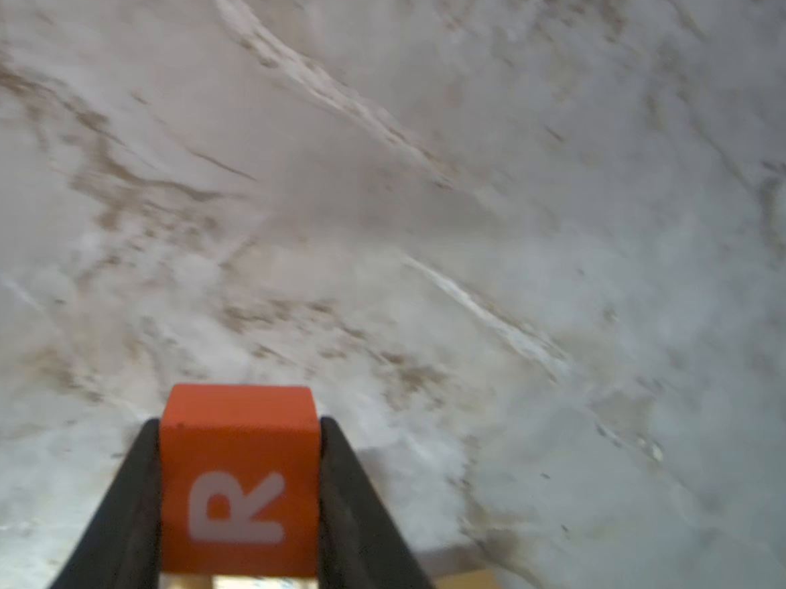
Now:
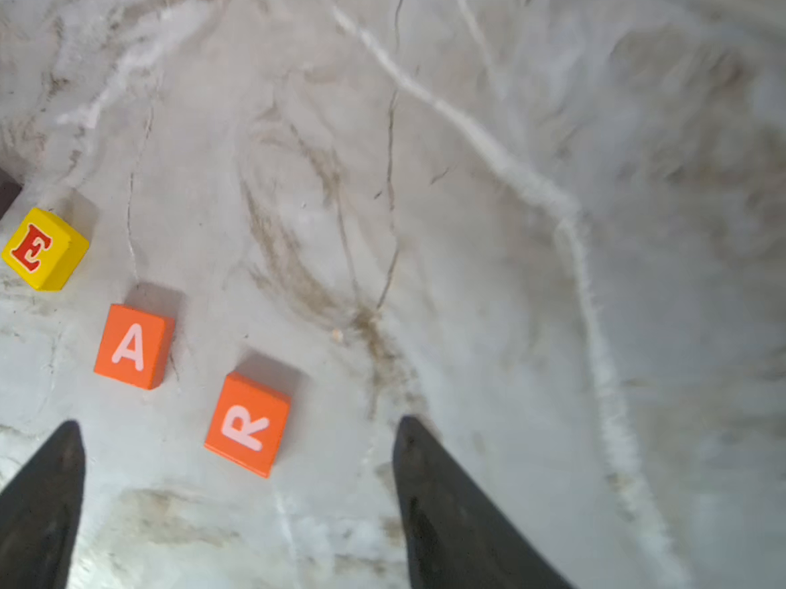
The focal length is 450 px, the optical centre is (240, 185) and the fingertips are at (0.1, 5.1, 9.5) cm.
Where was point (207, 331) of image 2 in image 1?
out of view
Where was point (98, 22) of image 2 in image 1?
out of view
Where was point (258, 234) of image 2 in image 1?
out of view
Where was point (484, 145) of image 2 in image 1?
out of view
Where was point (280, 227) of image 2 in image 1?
out of view
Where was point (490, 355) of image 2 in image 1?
[111, 20]
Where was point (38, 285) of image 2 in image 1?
out of view
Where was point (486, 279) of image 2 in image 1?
out of view
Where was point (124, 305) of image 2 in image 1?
out of view
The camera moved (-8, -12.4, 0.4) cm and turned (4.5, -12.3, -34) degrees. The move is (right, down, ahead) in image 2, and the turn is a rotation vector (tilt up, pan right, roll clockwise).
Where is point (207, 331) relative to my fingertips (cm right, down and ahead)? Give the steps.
Same point in image 1: out of view, so can't triangulate
Estimated depth ≈ 21.5 cm
Right of the camera ≈ -1.6 cm
Down from the camera ≈ 6.5 cm
From the fingertips = (right, down, depth) - fingertips = (-1.6, 6.5, 21.5) - (0.1, 5.1, 9.5) = (-1.7, 1.4, 12.0) cm
Would the fingertips close on that exact spot? no
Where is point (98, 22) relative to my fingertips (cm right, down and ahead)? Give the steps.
Same point in image 1: out of view, so can't triangulate
Estimated depth ≈ 26.7 cm
Right of the camera ≈ -8.4 cm
Down from the camera ≈ -9.0 cm
From the fingertips = (right, down, depth) - fingertips = (-8.4, -9.0, 26.7) - (0.1, 5.1, 9.5) = (-8.5, -14.1, 17.2) cm
Would the fingertips close on that exact spot? no
